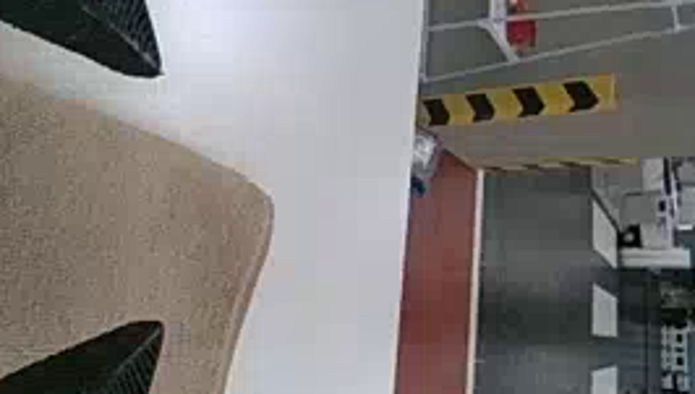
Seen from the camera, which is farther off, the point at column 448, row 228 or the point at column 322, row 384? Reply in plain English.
Comparing how far the point at column 448, row 228 and the point at column 322, row 384 are from the camera, the farther is the point at column 448, row 228.

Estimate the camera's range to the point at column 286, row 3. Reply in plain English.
The point at column 286, row 3 has a depth from the camera of 39.4 cm.

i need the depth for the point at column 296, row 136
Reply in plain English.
The point at column 296, row 136 appears at a camera distance of 40.0 cm.

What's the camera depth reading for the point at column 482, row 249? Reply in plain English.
The depth of the point at column 482, row 249 is 316.4 cm.

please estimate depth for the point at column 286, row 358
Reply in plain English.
The camera sees the point at column 286, row 358 at a depth of 38.1 cm.

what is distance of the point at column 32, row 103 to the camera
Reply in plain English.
Looking through the camera, the point at column 32, row 103 is about 23.9 cm away.

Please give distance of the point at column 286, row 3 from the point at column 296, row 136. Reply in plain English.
As the crow flies, the point at column 286, row 3 to the point at column 296, row 136 is 9.2 cm.

